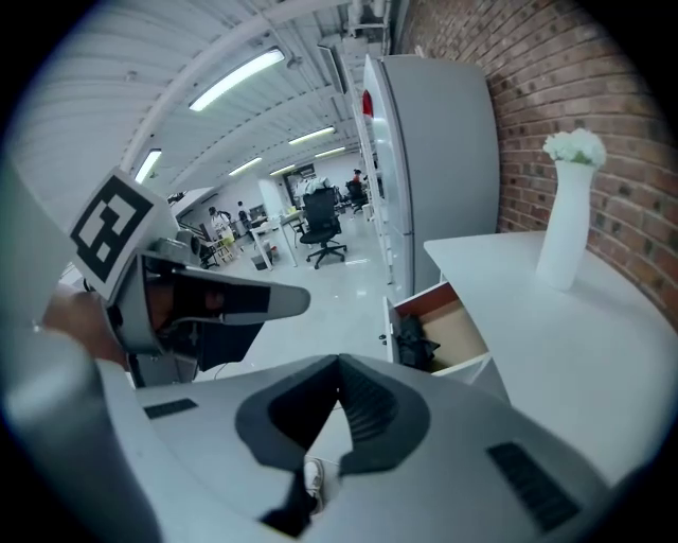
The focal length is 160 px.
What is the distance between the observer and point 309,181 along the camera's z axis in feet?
6.715

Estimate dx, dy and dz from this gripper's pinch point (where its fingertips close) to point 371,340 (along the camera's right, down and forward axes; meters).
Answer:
(0.217, 0.410, 0.946)

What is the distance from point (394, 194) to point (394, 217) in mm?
158

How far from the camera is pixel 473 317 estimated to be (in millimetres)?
213

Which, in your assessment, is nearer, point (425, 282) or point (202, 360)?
point (202, 360)

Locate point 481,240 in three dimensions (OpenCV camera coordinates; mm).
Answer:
(444, -108, 404)

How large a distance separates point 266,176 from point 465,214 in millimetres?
4773

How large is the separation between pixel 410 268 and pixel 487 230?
479mm

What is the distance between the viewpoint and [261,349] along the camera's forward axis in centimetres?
120.9

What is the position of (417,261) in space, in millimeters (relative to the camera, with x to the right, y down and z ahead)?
(405, -68, 793)

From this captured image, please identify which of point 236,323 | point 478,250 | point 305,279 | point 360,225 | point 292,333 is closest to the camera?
point 236,323

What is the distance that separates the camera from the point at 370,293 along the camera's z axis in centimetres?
149.3

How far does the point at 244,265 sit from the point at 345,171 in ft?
11.634

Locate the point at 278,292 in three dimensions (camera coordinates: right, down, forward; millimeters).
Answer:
(-52, 15, 127)

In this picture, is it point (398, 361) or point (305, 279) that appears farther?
point (305, 279)

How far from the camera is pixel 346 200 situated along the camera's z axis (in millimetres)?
4314

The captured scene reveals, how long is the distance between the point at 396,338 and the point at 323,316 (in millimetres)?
1029

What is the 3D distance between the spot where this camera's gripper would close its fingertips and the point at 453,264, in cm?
37.7

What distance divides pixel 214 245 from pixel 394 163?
4.988 m

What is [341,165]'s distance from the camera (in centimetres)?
384.5

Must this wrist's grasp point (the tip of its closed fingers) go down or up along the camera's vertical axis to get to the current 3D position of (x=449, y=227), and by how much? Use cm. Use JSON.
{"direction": "up", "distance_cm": 28.3}

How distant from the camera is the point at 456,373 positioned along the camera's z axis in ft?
0.927

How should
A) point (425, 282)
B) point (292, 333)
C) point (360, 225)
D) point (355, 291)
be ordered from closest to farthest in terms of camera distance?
1. point (425, 282)
2. point (292, 333)
3. point (355, 291)
4. point (360, 225)

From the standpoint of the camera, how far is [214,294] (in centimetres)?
9.5

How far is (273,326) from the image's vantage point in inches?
56.20

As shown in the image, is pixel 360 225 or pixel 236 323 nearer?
pixel 236 323

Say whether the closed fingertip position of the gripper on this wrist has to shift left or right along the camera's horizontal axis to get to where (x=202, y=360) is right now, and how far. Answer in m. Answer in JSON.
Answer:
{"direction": "left", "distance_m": 0.121}
